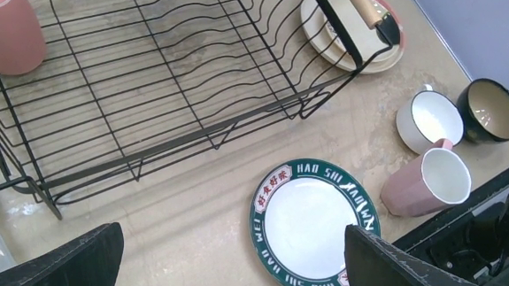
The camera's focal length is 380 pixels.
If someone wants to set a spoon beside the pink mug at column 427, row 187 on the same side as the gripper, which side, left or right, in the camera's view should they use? left
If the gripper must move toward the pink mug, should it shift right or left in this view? right
